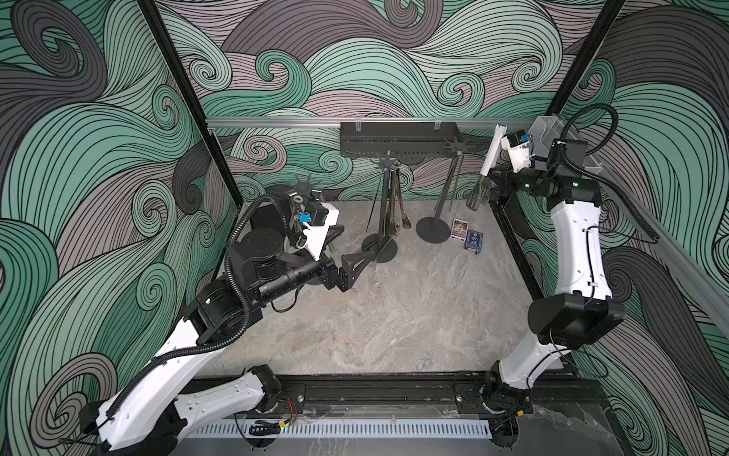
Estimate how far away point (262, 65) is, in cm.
84.9
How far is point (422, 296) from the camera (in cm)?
95.0
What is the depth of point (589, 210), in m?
0.50
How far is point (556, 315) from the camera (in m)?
0.46
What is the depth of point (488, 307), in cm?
92.3
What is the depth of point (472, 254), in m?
1.06
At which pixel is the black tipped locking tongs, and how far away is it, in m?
(394, 174), 0.753 m
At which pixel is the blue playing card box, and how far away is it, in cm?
(473, 241), 107.7 cm
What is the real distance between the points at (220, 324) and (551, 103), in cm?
114.9
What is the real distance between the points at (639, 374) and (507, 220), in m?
0.69
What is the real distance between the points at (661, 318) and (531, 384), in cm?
33.3
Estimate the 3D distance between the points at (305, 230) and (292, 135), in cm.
71.5
